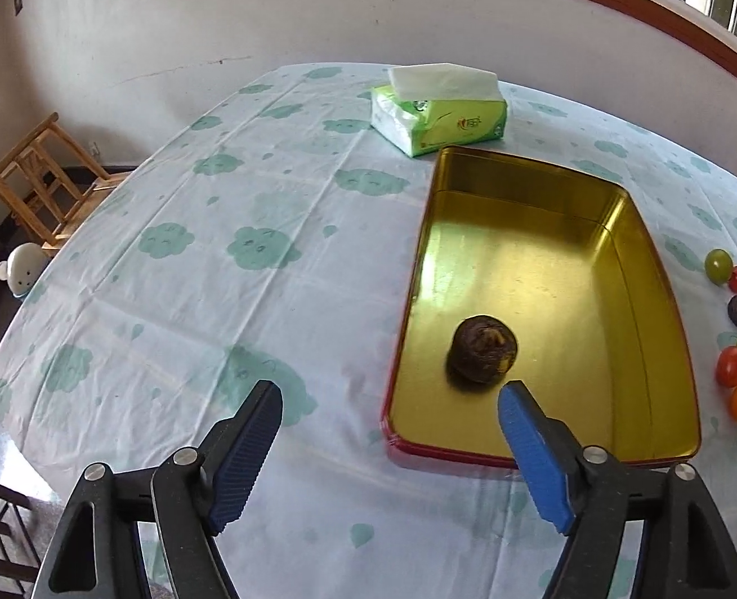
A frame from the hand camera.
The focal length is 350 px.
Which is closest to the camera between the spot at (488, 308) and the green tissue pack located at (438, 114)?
spot at (488, 308)
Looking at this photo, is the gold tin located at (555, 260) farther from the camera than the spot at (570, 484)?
yes
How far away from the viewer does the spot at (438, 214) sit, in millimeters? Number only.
278
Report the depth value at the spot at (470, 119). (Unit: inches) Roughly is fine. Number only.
13
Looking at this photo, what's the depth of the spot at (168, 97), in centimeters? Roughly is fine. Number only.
99
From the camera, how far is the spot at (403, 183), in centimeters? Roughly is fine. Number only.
31
